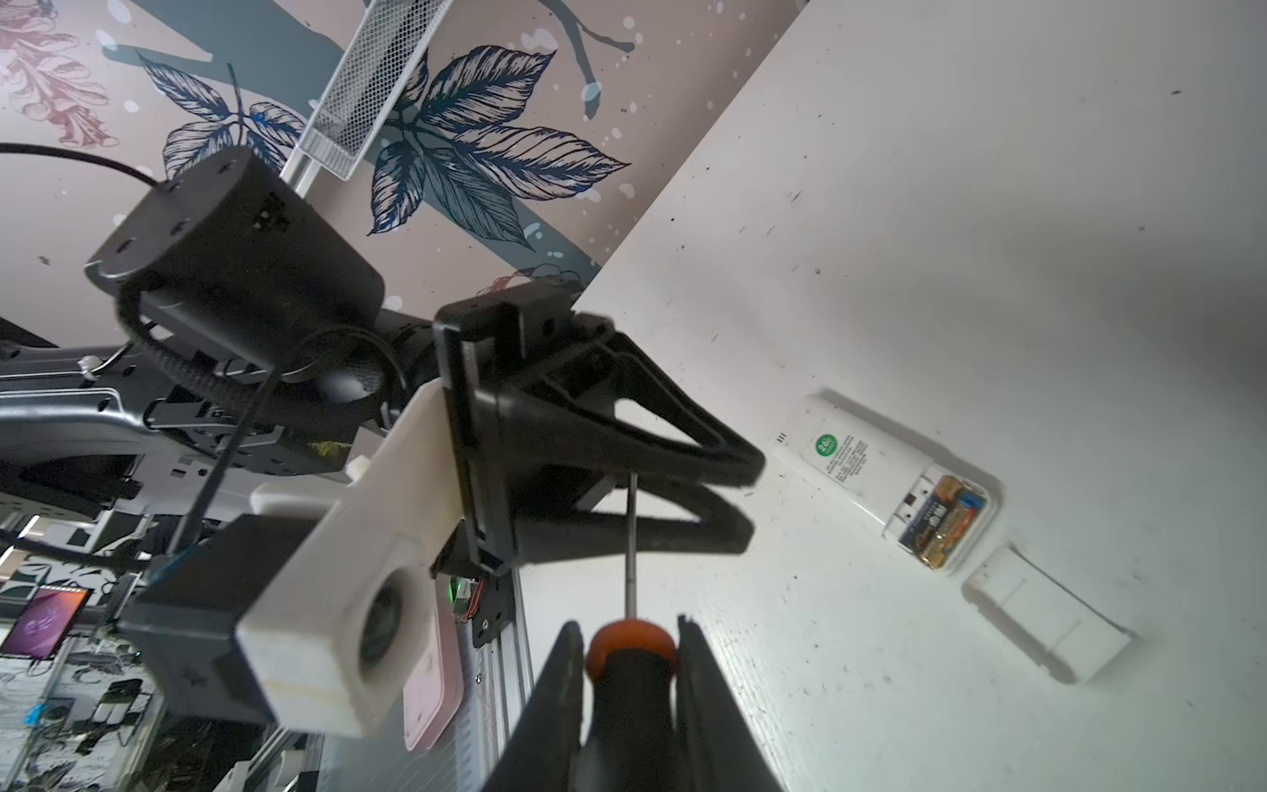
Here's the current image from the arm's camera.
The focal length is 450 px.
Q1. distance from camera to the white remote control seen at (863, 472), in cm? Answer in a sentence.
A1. Relative to the camera, the white remote control seen at (863, 472) sits at a depth of 28.3 cm.

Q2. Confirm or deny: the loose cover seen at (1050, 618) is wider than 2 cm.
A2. yes

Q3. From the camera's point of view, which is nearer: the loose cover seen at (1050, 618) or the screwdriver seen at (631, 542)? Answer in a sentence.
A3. Of the two, the loose cover seen at (1050, 618) and the screwdriver seen at (631, 542), the one nearest the camera is the screwdriver.

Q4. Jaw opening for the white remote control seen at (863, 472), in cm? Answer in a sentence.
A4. The white remote control seen at (863, 472) is roughly 5.5 cm across.

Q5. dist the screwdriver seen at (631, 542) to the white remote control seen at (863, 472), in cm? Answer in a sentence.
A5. Going straight from the screwdriver seen at (631, 542) to the white remote control seen at (863, 472) covers 20.5 cm.

